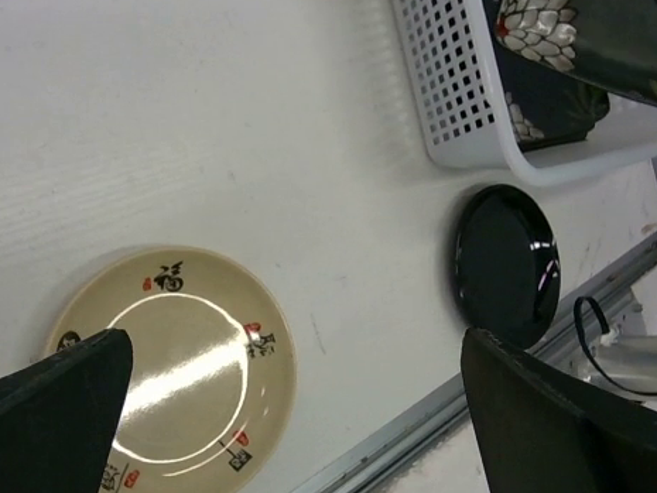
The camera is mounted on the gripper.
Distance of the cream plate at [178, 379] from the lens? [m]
around 0.315 metres

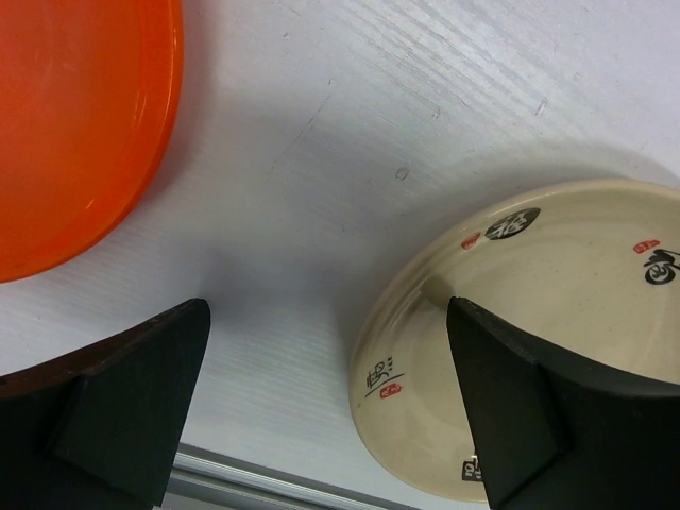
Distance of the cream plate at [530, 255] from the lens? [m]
around 0.145 metres

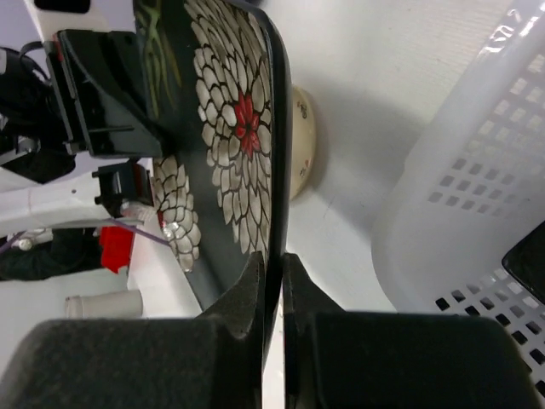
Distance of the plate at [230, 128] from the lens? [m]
around 0.172 metres

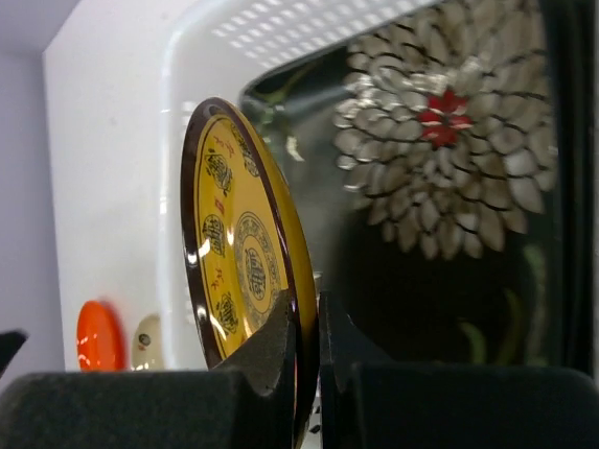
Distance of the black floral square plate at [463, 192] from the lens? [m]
around 0.196 metres

